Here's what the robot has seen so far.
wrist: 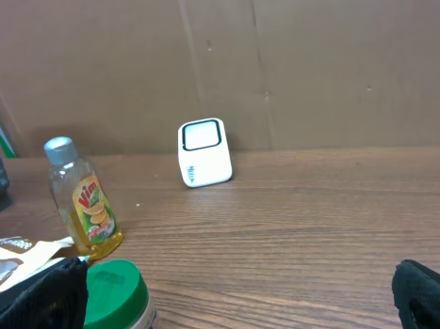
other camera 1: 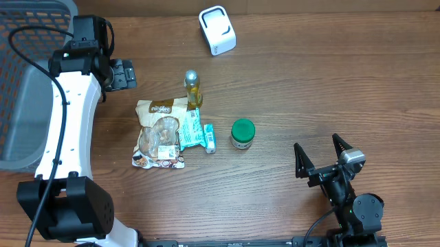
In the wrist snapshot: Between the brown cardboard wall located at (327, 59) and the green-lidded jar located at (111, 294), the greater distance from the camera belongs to the brown cardboard wall.
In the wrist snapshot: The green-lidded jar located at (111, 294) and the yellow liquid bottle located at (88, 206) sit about 18.2 centimeters from each other.
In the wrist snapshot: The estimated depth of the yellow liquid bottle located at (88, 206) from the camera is 40.2 centimeters.
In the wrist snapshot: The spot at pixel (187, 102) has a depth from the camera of 67.8 centimeters.
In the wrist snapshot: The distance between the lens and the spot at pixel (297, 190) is 48.3 centimeters.
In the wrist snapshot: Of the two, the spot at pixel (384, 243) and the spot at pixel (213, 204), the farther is the spot at pixel (213, 204).
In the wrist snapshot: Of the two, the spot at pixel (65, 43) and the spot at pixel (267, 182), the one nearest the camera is the spot at pixel (267, 182).
